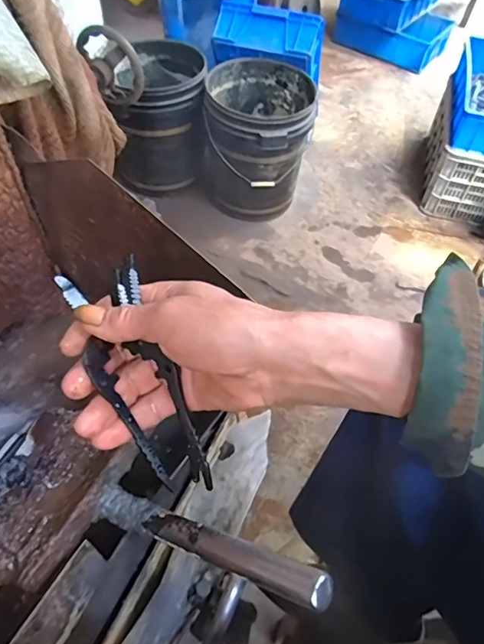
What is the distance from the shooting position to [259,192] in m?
1.798

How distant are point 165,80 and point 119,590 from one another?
1.902 metres

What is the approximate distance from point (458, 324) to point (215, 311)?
0.446 feet

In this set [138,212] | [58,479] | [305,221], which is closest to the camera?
[58,479]

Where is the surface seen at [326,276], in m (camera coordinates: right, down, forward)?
(0.298, -0.161, 1.730)

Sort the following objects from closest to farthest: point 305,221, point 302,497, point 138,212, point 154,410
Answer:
point 154,410
point 138,212
point 302,497
point 305,221

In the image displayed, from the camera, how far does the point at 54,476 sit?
1.231ft

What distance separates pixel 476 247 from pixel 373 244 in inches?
15.97

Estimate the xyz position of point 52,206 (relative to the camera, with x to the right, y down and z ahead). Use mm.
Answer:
(-200, -122, 518)

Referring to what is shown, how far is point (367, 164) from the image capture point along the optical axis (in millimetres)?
2181

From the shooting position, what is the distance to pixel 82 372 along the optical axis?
1.021 feet

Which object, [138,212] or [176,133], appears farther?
[176,133]

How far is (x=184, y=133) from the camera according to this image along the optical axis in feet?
5.718

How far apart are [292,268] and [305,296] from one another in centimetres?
14.2

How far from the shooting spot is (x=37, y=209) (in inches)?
21.35

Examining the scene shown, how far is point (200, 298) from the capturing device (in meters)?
0.293

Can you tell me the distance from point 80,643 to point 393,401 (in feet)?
0.976

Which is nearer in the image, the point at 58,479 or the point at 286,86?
the point at 58,479

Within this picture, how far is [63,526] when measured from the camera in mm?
351

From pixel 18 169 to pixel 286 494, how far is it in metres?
1.046

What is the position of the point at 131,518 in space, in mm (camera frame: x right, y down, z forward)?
(-81, 145, 367)

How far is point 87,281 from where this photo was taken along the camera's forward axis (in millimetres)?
585

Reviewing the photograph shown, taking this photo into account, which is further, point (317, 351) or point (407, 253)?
point (407, 253)
